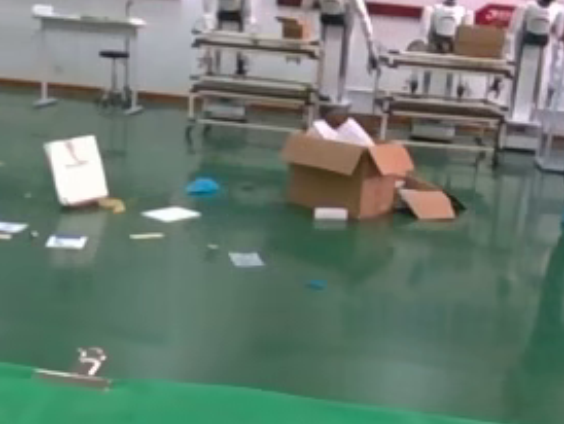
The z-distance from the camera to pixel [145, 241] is 3815 millimetres.
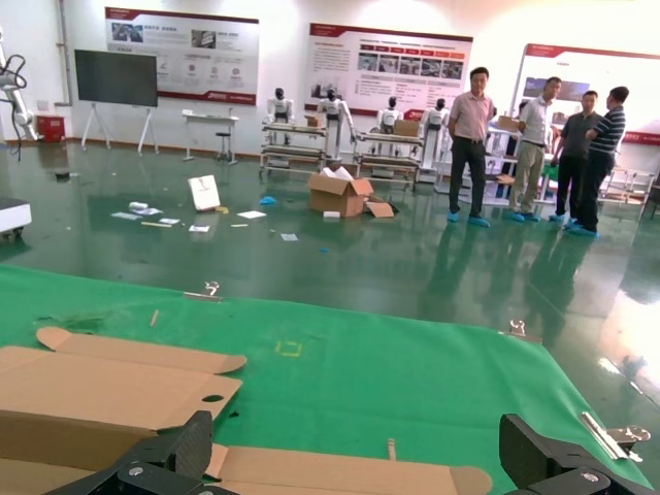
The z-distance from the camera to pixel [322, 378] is 568 millimetres.
